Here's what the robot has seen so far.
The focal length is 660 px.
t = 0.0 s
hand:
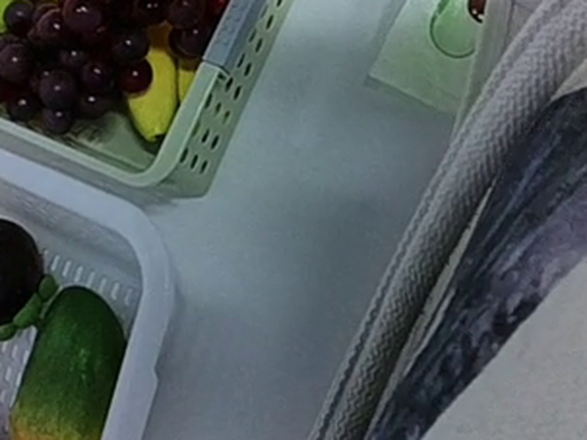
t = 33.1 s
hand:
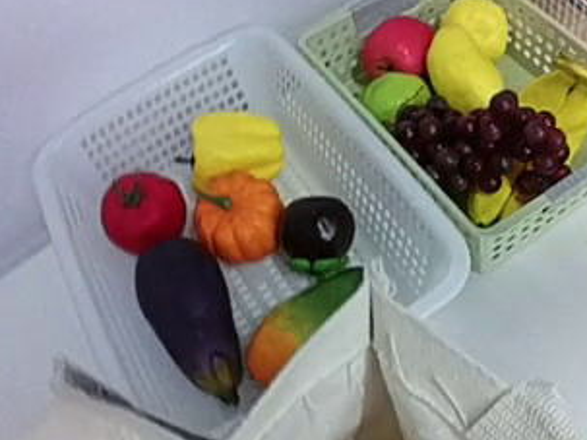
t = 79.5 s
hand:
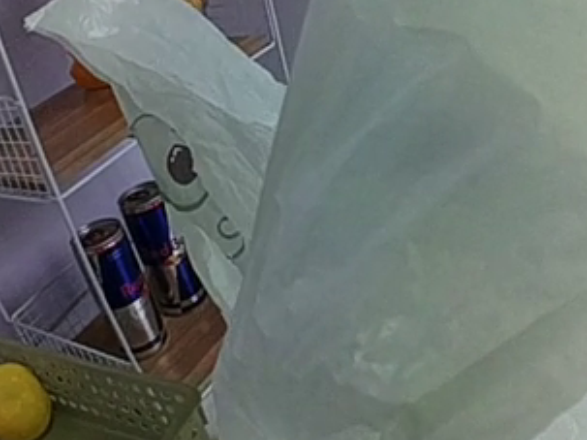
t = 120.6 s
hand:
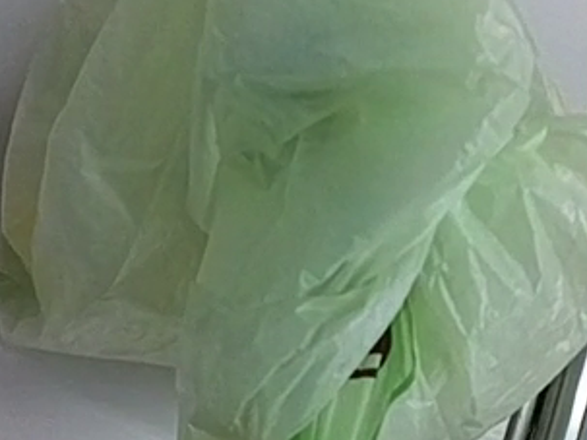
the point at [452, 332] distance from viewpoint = 4 inches
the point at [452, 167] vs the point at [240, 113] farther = the point at [240, 113]
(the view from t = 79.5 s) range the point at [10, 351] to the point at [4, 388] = 2 inches
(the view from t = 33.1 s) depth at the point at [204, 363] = 19 inches
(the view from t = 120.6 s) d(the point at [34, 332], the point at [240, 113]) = 8 inches
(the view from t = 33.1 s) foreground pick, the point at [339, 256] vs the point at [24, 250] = the point at [339, 256]
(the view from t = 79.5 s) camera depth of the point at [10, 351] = 23 inches
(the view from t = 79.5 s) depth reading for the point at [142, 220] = 25 inches
